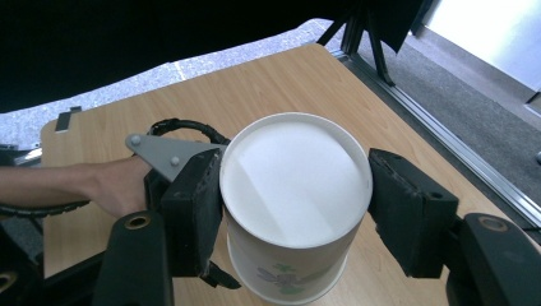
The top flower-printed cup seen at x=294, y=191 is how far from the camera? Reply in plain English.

From the lens, the top flower-printed cup seen at x=294, y=191 is about 8.9 cm away.

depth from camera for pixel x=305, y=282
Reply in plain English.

From where the picture was taken, pixel x=305, y=282 is about 9.7 cm away.

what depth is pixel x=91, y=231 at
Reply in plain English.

The camera is separated from pixel x=91, y=231 by 38.3 cm.

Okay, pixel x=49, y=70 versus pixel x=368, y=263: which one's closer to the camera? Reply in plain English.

In the comparison between pixel x=49, y=70 and pixel x=368, y=263, the closer to the camera is pixel x=368, y=263.

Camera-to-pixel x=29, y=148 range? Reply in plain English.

From the lens, pixel x=29, y=148 is about 121.4 cm away.

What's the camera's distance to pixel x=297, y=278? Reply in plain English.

The z-distance from the camera to pixel x=297, y=278 is 9.4 cm.

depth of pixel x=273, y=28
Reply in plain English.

The camera is separated from pixel x=273, y=28 by 149.0 cm.

